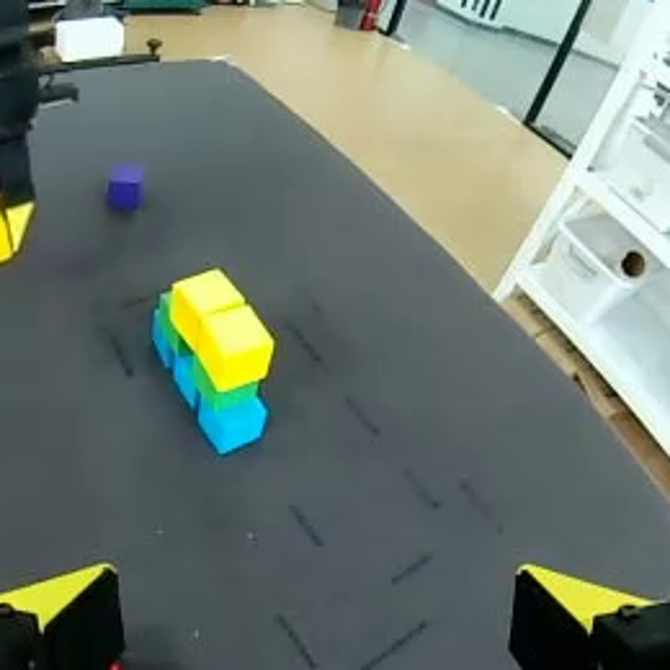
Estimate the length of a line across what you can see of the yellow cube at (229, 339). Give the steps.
Real size ≈ 4.3 cm
Endpoints: (216, 312), (252, 383)
Size in the image = √((252 - 216)² + (383 - 312)²) = 80 px
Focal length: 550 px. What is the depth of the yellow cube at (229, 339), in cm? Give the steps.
Depth = focal length · real size / size in the image = 550 · 4.3 / 80 = 29.6 cm
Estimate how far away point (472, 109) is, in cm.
308.7
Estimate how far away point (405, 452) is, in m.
0.376
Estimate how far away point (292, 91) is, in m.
2.548
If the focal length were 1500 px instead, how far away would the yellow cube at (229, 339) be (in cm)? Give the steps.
Depth = focal length · real size / size in the image = 1500 · 4.3 / 80 = 80.6 cm
